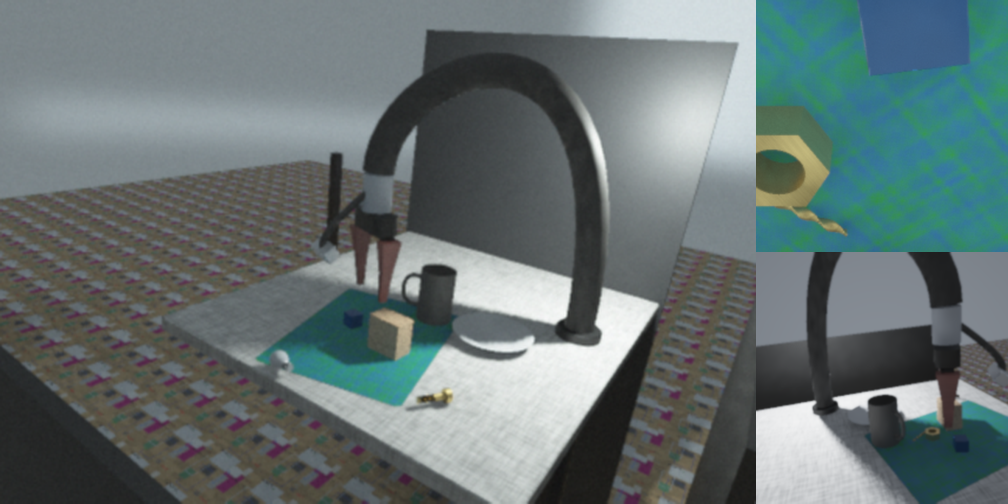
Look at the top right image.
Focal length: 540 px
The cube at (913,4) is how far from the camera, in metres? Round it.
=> About 0.14 m
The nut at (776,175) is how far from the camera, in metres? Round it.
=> About 0.20 m
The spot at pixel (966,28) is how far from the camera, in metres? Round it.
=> About 0.14 m
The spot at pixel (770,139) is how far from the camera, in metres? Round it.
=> About 0.17 m
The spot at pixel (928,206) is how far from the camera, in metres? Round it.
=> About 0.22 m
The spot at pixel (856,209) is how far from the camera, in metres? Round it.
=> About 0.22 m
